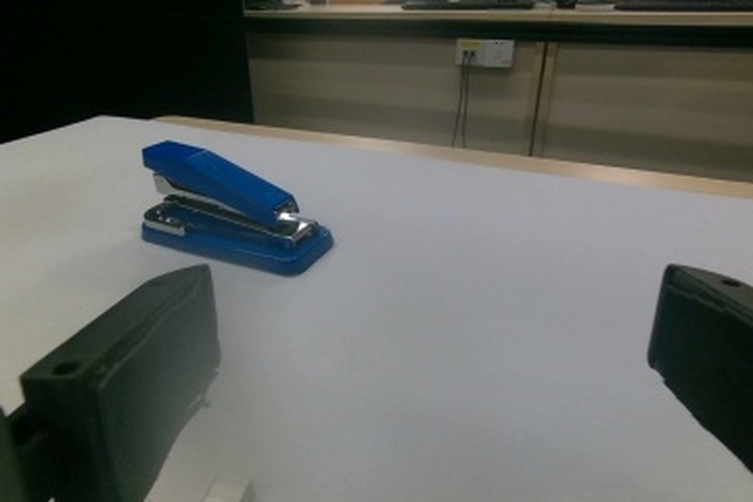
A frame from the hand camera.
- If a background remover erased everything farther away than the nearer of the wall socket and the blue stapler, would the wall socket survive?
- No.
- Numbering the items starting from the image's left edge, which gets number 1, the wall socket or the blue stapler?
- The blue stapler.
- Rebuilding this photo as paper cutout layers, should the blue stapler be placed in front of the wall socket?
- Yes.
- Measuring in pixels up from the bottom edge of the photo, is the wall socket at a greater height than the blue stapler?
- Yes.
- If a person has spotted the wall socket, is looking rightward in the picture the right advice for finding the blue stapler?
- No.
